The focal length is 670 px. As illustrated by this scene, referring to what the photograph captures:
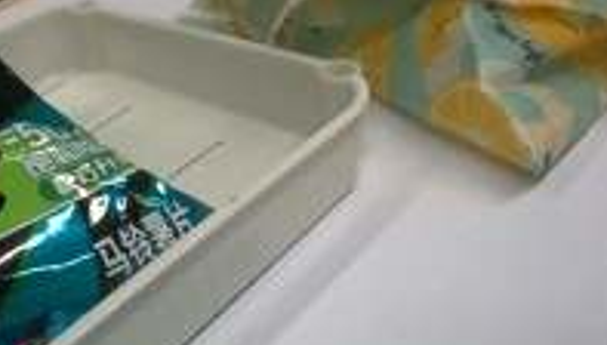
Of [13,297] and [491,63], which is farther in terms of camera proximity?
[491,63]

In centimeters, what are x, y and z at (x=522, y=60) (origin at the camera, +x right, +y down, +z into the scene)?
(8.2, -4.2, 26.5)

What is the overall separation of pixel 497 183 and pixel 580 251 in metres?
0.043

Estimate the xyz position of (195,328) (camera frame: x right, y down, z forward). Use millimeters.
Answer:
(-35, 50, 209)

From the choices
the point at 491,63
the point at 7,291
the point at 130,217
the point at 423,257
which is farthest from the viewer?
the point at 491,63

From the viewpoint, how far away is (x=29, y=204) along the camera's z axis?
18.2 centimetres

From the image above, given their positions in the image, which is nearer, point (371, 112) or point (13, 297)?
point (13, 297)

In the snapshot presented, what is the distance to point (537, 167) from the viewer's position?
0.820 ft

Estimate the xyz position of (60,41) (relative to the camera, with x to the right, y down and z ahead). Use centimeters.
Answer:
(-13.2, -7.1, 35.4)

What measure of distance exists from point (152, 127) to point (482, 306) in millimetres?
173

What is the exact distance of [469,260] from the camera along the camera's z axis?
9.07 inches

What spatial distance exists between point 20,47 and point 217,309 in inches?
8.16

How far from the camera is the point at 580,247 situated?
0.231 metres

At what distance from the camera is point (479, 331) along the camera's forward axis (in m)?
0.206

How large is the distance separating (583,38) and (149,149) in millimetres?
183

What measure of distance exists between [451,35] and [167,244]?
0.142 metres

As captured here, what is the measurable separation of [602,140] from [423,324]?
0.122 m

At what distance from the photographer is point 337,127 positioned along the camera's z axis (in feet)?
0.775

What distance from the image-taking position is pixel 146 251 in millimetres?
194

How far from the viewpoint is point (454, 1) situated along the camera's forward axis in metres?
0.267

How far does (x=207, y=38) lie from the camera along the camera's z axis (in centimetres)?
29.8

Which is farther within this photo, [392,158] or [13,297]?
[392,158]

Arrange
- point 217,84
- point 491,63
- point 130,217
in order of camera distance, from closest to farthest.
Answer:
point 130,217
point 491,63
point 217,84
